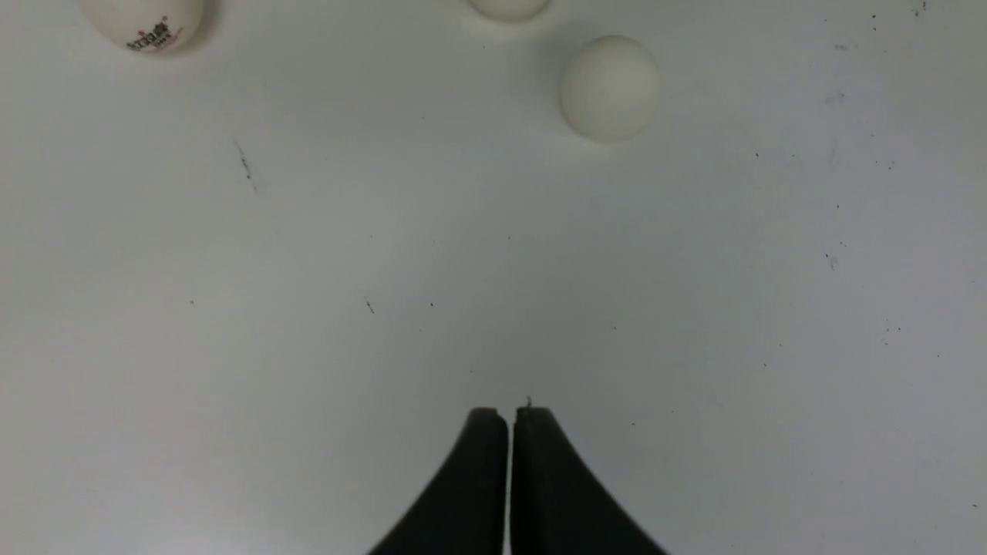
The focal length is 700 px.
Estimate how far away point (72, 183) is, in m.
0.248
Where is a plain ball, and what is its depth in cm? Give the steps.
Location: (610, 88)
Opposite edges: (599, 140), (618, 35)
Size in pixels = sqrt((618 - 599)^2 + (140 - 35)^2) = 107 px
Physical size: about 4.1 cm
Depth = focal length * physical size / size in pixels = 700 * 4.1 / 107 = 26.8 cm
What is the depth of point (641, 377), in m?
0.275
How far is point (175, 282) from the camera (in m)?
0.247
